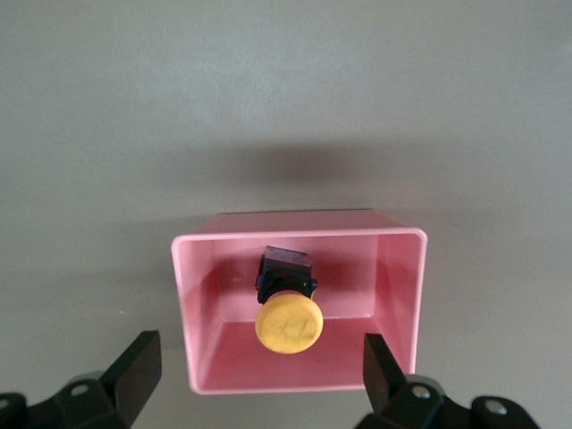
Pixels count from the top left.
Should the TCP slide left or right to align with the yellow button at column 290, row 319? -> Hmm, right.
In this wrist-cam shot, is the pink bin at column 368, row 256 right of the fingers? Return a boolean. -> true
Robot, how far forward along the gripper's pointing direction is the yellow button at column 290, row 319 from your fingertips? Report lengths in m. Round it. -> Estimated 0.03 m.
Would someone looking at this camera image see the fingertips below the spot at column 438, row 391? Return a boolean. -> False.
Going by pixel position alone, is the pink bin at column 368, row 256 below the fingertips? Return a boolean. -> False.
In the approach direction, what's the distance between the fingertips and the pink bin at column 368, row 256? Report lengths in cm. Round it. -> 11 cm along the approach axis.
